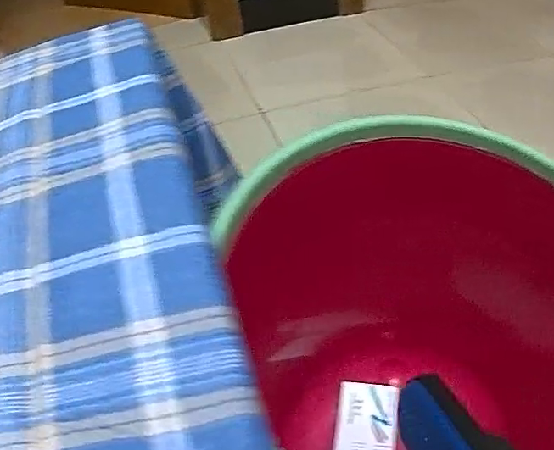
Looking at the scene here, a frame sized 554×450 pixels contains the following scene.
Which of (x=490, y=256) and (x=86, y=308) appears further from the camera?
(x=490, y=256)

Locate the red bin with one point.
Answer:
(445, 270)

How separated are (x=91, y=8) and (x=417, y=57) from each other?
143.1 centimetres

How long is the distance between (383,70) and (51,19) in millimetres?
1508

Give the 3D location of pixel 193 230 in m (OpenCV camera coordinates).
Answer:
(-0.038, 0.002, 0.235)

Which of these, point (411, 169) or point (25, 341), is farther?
point (411, 169)

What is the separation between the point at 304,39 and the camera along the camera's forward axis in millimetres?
1585

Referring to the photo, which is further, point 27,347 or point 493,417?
point 493,417

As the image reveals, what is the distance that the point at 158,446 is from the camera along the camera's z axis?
16.4 cm

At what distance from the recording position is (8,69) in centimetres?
38.5

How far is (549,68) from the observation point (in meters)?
1.414

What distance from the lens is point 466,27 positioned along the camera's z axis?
5.259ft

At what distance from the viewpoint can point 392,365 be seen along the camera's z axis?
44.8 centimetres

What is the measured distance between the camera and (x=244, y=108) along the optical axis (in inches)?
52.37

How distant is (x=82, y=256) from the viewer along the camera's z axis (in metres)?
0.228

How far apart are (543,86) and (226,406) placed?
1490 millimetres

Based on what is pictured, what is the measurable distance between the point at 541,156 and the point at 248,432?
238 millimetres

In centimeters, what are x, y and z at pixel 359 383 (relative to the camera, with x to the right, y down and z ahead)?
(7.5, 13.7, 43.9)
